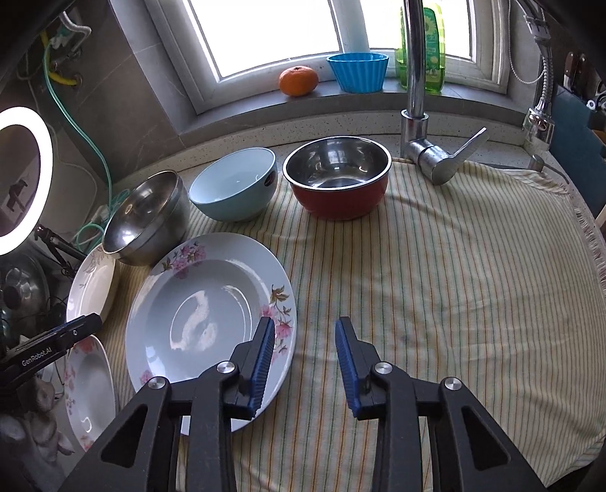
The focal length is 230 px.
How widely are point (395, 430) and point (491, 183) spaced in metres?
0.34

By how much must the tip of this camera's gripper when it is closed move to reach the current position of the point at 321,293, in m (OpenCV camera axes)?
(0.014, -0.009, 0.077)

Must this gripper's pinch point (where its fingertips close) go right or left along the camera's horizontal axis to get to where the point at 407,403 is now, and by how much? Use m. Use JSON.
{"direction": "right", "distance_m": 0.031}

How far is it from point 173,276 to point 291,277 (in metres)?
0.13

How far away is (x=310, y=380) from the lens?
172 mm

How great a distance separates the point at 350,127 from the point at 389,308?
34.8cm

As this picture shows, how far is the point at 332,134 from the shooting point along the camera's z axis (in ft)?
1.29

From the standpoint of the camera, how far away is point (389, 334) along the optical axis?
0.18 m

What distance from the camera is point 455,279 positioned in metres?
0.19

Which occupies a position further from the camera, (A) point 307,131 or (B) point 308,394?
(A) point 307,131

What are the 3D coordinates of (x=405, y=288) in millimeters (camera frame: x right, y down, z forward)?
(89, 23, 192)

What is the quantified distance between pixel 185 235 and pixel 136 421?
0.28 metres

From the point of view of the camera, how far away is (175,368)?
7.43 inches

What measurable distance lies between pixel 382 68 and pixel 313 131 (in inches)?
7.20

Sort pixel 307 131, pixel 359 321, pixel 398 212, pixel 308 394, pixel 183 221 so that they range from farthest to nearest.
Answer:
1. pixel 307 131
2. pixel 183 221
3. pixel 398 212
4. pixel 359 321
5. pixel 308 394

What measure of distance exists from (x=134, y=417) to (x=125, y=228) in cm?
32.1

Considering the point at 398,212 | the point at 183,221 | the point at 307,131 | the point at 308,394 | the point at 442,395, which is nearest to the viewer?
the point at 442,395

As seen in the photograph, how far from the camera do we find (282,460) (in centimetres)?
13.8

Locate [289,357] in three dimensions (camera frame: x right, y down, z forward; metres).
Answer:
(-0.011, 0.069, 0.160)

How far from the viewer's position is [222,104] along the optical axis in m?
0.44

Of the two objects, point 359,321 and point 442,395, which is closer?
point 442,395

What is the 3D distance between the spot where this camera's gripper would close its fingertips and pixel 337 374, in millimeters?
72

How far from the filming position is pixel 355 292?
0.20 m

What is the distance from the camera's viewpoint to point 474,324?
0.529ft

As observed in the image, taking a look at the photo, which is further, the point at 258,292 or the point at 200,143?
the point at 200,143

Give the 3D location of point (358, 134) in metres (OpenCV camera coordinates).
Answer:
(0.102, -0.244, 0.389)

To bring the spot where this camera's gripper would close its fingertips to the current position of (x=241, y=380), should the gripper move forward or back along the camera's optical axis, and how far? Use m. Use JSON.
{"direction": "back", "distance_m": 0.056}
